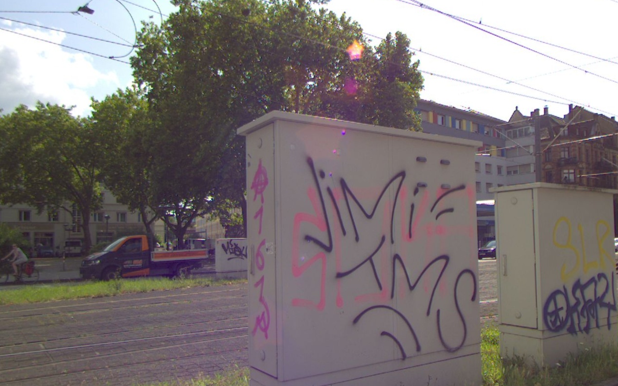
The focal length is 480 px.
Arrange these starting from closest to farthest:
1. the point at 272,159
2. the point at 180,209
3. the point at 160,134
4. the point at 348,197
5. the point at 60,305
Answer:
1. the point at 272,159
2. the point at 348,197
3. the point at 60,305
4. the point at 160,134
5. the point at 180,209

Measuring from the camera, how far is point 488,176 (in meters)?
73.5

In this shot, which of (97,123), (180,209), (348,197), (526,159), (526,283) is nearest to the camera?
(348,197)

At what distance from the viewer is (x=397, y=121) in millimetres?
33234

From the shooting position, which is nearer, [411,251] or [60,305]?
[411,251]

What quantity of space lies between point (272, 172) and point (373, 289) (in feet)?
3.70

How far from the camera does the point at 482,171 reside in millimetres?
72379

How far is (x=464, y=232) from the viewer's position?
415 cm

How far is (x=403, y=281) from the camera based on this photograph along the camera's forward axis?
3.70 metres

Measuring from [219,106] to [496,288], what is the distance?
28.3m

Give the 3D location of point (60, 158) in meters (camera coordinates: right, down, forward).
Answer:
(-27.06, -3.60, 53.28)

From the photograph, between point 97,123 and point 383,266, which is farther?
point 97,123

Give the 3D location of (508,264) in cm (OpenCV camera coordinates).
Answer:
(207, 72, 494)

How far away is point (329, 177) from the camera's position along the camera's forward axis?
3442 mm

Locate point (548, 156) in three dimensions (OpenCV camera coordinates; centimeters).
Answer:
(3590, -527, 7212)

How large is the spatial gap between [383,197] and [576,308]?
2.87 m

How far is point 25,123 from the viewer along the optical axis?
2019 inches

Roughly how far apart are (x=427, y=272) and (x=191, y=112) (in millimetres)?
32276

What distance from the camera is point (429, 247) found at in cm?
390

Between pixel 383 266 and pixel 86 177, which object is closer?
pixel 383 266

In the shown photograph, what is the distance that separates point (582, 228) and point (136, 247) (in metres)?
18.1

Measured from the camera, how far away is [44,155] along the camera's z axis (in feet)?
165

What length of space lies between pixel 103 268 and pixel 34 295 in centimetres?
743
